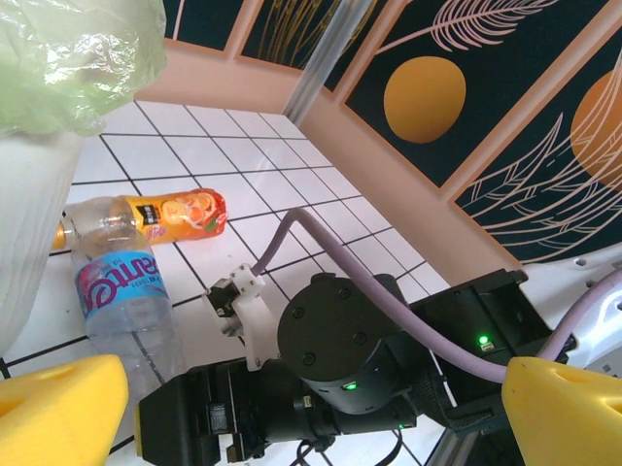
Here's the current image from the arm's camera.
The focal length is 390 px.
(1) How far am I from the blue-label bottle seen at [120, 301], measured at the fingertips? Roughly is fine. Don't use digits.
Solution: Twenty-seven centimetres
